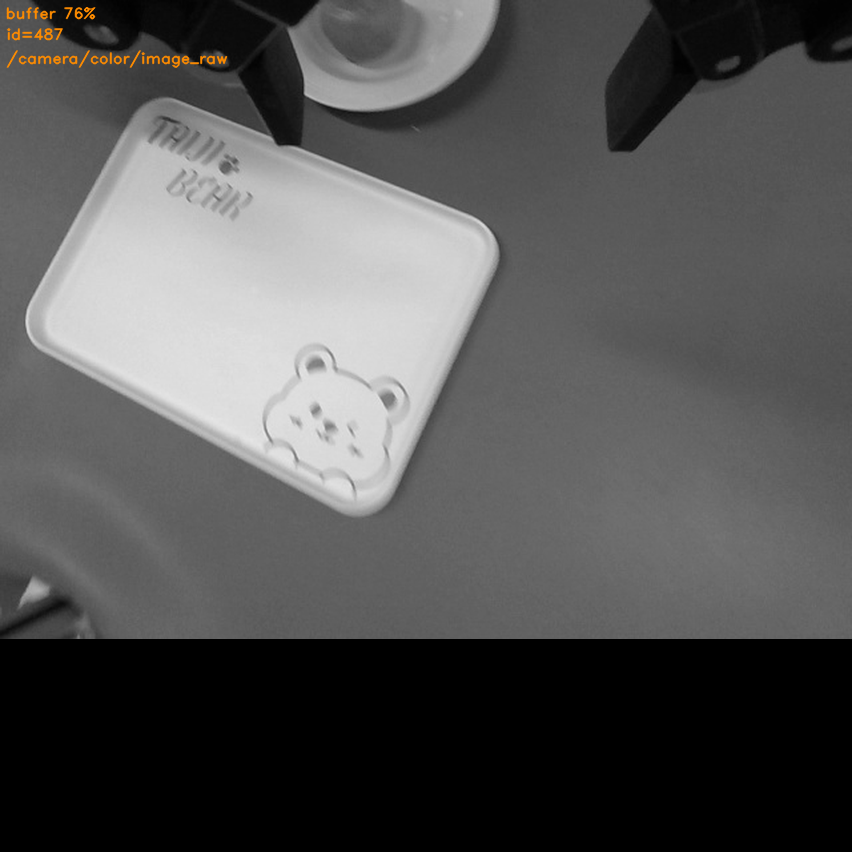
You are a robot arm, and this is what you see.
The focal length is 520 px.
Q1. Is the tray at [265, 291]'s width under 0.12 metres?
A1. No

